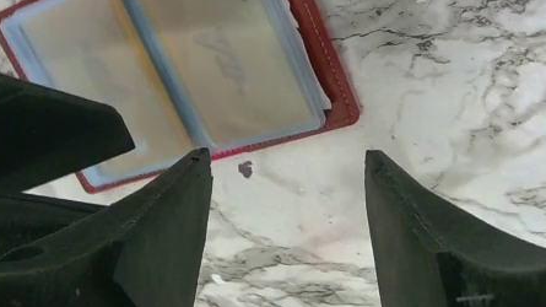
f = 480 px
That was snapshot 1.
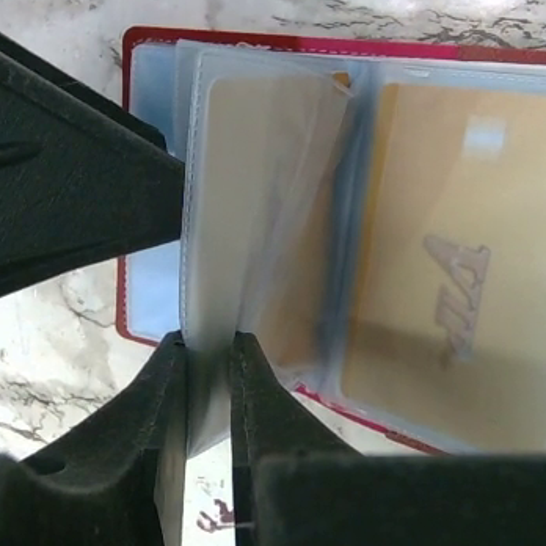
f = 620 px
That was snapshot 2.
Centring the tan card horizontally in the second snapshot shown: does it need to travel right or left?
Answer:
left
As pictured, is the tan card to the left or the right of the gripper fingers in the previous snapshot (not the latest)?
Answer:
left
